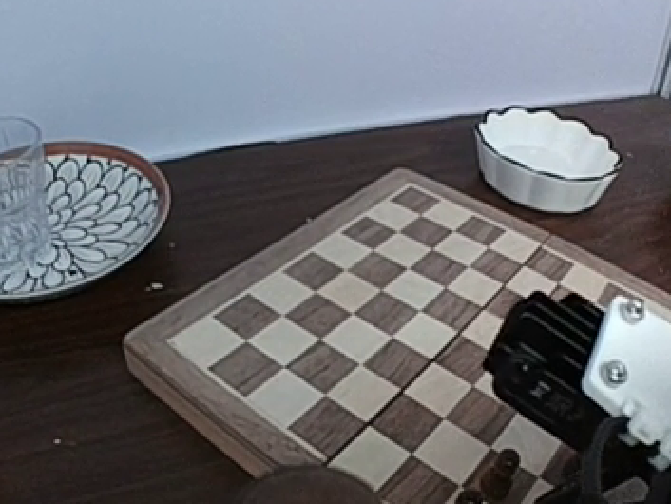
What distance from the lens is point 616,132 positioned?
710 mm

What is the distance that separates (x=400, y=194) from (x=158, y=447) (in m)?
0.28

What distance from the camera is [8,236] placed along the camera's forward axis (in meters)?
0.41

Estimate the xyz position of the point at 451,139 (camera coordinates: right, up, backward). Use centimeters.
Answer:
(12.1, 11.5, -65.1)

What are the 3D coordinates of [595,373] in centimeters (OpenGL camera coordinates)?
(6.9, -3.2, -15.8)

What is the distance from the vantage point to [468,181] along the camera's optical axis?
581 millimetres

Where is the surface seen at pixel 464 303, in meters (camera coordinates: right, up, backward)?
(0.083, -0.033, -0.405)

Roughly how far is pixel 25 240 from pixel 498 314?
32.9 cm

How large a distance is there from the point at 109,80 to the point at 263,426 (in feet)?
1.21

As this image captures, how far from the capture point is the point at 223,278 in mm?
410

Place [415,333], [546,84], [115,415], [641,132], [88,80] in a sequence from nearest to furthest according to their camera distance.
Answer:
[115,415] < [415,333] < [88,80] < [641,132] < [546,84]

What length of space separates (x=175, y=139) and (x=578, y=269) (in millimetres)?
386

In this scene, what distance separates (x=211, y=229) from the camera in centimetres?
49.4

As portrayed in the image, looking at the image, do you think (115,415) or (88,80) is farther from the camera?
(88,80)

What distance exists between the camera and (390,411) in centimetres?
33.1

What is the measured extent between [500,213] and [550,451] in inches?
8.80

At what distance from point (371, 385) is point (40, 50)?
1.307ft

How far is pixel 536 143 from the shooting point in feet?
2.04

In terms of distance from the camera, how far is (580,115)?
29.09 inches

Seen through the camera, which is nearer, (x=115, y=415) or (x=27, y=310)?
(x=115, y=415)

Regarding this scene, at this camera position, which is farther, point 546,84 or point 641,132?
point 546,84

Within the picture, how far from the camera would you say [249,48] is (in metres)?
0.58

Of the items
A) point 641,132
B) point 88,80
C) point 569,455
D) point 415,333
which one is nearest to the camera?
point 569,455
